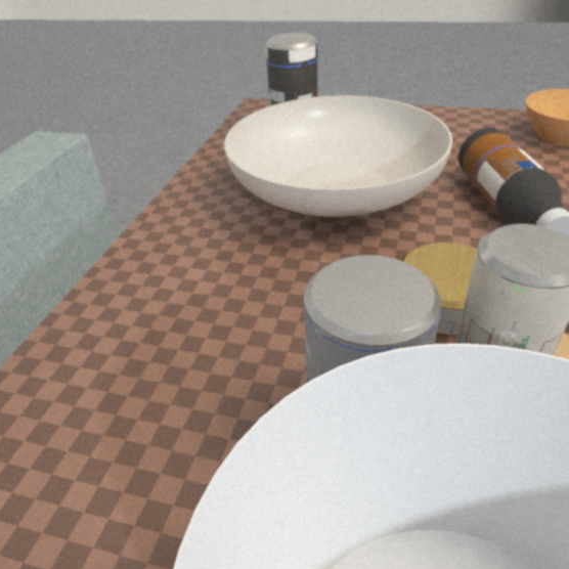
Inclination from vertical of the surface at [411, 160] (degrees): 56 degrees
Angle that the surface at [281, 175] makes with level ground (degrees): 24 degrees
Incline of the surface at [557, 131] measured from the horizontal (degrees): 60 degrees
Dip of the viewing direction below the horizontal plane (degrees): 39 degrees
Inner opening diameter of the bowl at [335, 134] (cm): 23.5 cm
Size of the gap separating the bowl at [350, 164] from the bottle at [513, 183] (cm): 2.8 cm
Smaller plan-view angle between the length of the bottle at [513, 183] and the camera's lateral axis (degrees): 83 degrees
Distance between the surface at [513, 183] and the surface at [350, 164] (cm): 20.2 cm
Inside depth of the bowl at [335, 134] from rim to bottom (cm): 6.0 cm
